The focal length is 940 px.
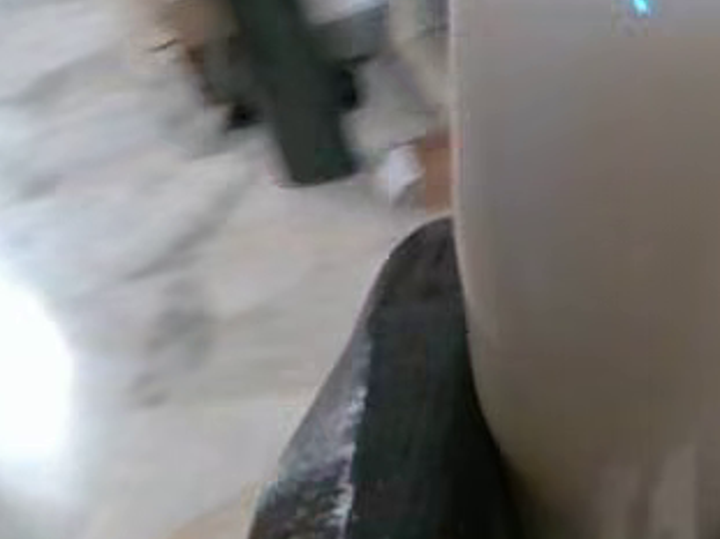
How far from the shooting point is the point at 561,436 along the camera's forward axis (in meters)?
0.058

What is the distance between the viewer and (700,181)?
2.62 inches

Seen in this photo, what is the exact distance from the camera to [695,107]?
0.065 m

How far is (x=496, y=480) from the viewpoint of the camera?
6.1cm

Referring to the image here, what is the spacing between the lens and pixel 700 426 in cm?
5.6

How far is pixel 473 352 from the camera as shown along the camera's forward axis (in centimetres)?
6.2

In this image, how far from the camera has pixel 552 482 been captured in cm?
6.1
